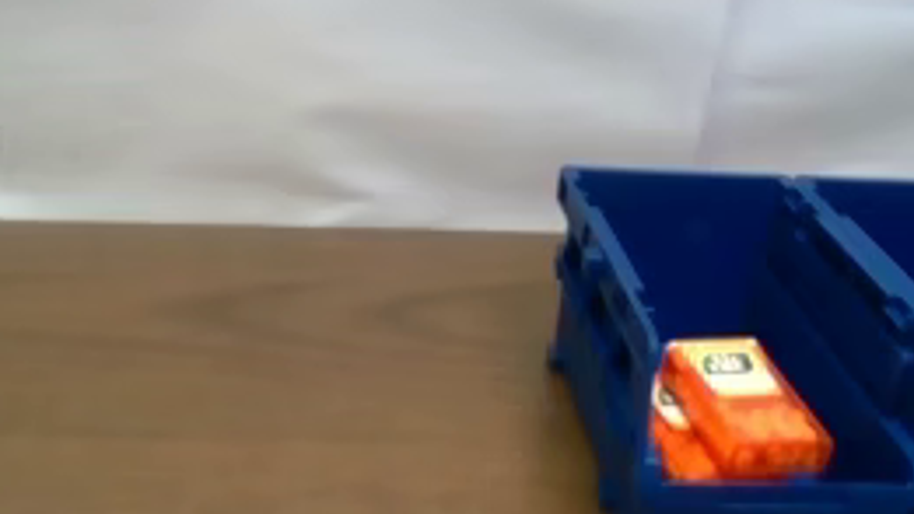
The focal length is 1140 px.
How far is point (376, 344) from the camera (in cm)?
50.8
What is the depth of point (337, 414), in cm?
45.7
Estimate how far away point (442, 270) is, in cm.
57.6
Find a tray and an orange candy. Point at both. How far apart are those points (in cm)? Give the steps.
Tray: at (604, 319), depth ≈ 40.8 cm
Orange candy: at (737, 407), depth ≈ 38.3 cm
Offset across the image ≈ 5.1 cm
Depth offset = 40.8 − 38.3 = 2.5 cm
Distance = √(offset across the image² + depth offset²) = √(5.1² + 2.5²) = 5.7 cm
